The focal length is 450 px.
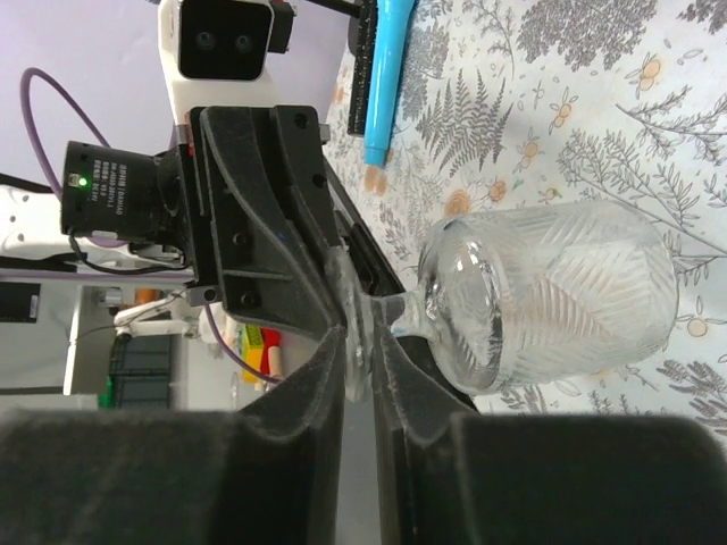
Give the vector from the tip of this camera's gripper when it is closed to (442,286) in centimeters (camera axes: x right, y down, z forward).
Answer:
(3.1, -1.6, 2.2)

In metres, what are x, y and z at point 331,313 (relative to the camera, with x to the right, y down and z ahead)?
(-0.012, 0.014, 0.168)

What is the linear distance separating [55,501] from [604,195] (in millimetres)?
310

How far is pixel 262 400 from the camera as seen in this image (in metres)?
0.085

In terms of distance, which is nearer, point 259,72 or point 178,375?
point 259,72

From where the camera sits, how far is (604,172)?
280mm

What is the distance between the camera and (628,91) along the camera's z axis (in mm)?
268

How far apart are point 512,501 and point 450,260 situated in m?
0.139

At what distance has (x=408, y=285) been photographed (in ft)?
1.622

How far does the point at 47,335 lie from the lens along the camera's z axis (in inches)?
114.47

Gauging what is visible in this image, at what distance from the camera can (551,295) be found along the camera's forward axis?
15.5 centimetres

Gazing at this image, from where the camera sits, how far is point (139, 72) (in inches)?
27.43

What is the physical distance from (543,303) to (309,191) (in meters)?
0.113

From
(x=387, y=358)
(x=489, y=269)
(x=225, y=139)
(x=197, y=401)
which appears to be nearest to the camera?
(x=387, y=358)

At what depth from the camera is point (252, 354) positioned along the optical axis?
0.993 m

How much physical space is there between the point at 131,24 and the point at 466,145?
566mm

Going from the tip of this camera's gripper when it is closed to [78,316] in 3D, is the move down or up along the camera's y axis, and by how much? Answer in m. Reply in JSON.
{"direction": "down", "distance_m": 0.067}

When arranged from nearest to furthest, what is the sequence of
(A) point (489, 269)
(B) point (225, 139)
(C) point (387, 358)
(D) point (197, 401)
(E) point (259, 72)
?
(C) point (387, 358)
(A) point (489, 269)
(B) point (225, 139)
(E) point (259, 72)
(D) point (197, 401)

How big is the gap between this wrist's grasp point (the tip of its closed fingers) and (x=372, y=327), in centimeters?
1.6

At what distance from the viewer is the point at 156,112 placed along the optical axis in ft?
2.424

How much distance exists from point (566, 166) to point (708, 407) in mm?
170

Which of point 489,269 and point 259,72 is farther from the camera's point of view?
point 259,72

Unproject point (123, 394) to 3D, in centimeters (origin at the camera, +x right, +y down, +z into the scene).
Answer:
(-144.0, 70.0, 264.8)

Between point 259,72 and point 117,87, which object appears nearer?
point 259,72

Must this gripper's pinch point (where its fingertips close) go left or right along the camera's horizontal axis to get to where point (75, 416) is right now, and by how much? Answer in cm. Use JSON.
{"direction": "left", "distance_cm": 2.1}

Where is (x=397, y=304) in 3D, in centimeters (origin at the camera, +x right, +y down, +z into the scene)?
(1.3, 1.1, 17.3)

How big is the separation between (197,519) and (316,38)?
823 millimetres
